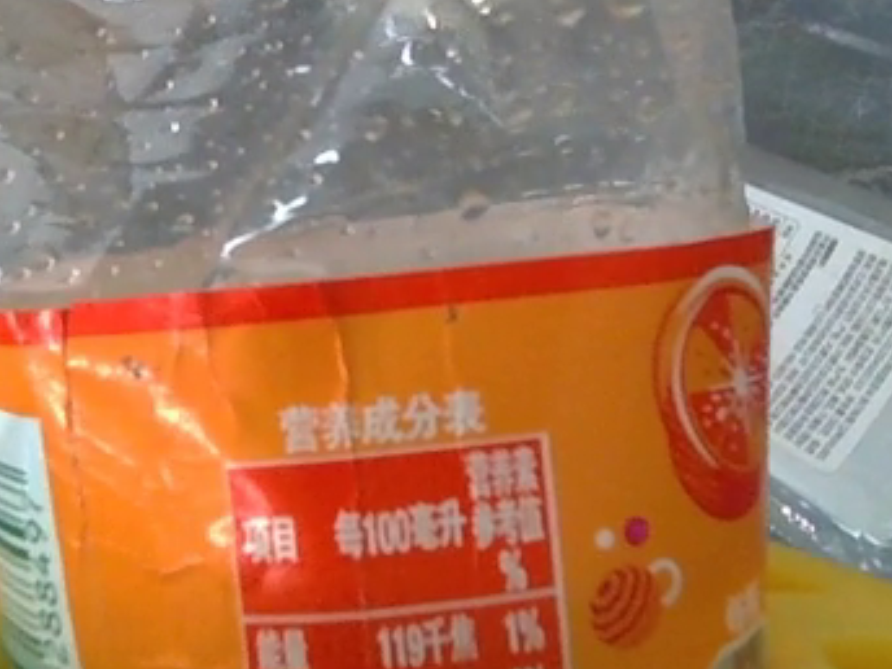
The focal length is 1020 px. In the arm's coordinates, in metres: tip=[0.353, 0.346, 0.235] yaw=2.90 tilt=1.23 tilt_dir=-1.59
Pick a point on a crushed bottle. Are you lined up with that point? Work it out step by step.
Crushed bottle: pixel (377, 439)
Spot straight below the gripper: (390, 577)
Gap right in the picture ≈ 0.023 m
Gap up in the picture ≈ -0.009 m (measured parallel to the ground, though from here the point appears above the landing spot)
Picture right, in the arm's axes = (cos(yaw), sin(yaw)) = (cos(2.90), sin(2.90)) = (-0.971, 0.239)
Picture up, in the arm's axes = (-sin(yaw), cos(yaw)) = (-0.239, -0.971)
Move = gap right × picture right + gap up × picture up = 0.023 × (-0.971, 0.239) + (-0.009) × (-0.239, -0.971) = (-0.020, 0.014) m
New position = tip + move = (0.353, 0.346) + (-0.020, 0.014) = (0.333, 0.360) m
Length of the move = √((-0.020)² + 0.014²) = 0.024 m
Lined up (within 0.02 m)? 0.024 ≥ 0.02, so no
